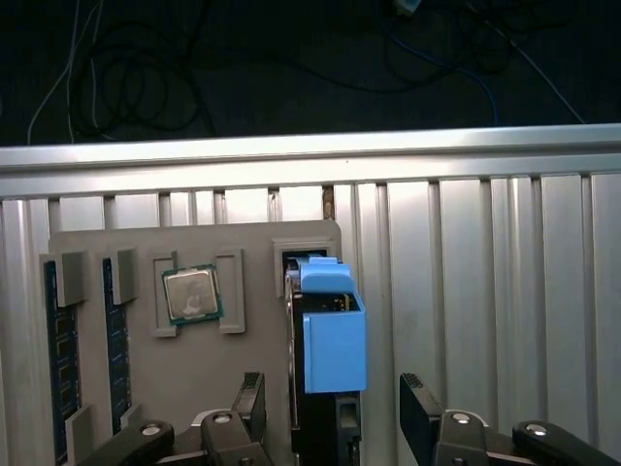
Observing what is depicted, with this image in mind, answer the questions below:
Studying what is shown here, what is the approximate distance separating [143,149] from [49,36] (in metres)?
1.142

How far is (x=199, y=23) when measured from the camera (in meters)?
1.087

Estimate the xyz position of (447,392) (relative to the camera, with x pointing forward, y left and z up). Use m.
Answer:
(0.290, -0.104, -0.118)

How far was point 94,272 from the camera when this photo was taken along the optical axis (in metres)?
0.266

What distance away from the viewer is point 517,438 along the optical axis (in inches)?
3.94

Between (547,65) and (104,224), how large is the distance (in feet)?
4.345

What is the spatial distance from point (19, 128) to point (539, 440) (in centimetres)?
138.0

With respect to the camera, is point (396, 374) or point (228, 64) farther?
point (228, 64)

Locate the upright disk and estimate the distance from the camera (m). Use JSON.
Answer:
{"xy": [334, 342], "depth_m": 0.124}

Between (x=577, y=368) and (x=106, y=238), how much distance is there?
0.365 meters

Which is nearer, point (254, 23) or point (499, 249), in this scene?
point (499, 249)

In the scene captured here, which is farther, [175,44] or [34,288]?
[175,44]

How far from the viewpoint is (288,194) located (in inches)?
11.07

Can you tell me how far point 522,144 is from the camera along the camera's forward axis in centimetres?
28.5

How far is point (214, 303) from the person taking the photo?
26.0 centimetres

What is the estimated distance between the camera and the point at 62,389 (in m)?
0.250

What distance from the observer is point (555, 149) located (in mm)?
288

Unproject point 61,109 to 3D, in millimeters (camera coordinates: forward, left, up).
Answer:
(1086, 712, 369)
